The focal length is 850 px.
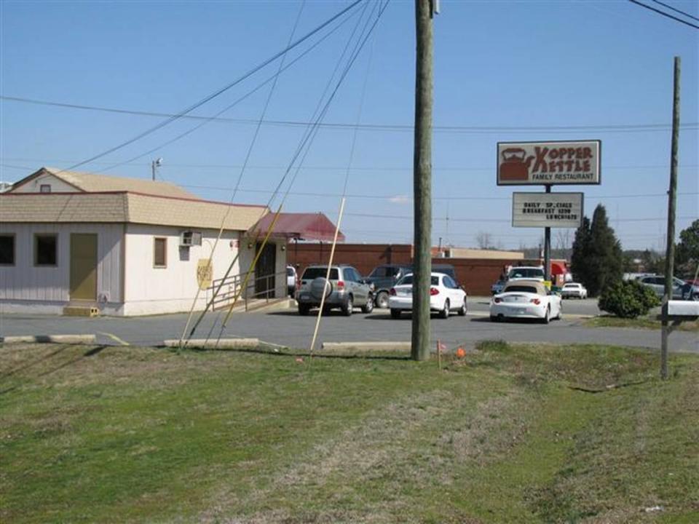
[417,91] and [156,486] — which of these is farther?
[417,91]

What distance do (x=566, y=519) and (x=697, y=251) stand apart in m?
63.5

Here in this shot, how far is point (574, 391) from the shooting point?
1412 cm

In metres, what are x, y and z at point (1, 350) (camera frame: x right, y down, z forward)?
(-6.91, 1.76, 16.92)

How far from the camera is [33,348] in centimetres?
1703

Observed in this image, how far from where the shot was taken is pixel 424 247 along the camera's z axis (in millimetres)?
14914

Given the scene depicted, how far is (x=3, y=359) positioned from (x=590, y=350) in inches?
456

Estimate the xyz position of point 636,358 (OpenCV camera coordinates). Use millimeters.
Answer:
(5667, 1903, 16797)

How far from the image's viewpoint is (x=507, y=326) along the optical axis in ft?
82.7

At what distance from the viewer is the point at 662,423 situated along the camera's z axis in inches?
391

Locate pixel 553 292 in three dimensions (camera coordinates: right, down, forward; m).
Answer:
(7.05, 1.07, 29.48)

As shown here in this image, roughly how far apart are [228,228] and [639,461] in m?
25.4

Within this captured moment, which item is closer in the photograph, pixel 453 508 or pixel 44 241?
pixel 453 508

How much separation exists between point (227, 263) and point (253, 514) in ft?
85.3

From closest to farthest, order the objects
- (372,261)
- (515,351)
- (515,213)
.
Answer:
(515,351)
(515,213)
(372,261)

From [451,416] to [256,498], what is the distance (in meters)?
4.19

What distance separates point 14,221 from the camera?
29.1m

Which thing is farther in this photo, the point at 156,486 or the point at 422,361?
the point at 422,361

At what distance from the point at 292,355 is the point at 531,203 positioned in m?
21.7

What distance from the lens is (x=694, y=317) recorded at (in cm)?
1388

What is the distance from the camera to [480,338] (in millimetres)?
20609

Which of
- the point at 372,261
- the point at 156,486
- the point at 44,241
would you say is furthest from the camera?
the point at 372,261

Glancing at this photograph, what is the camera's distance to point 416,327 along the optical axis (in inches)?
592
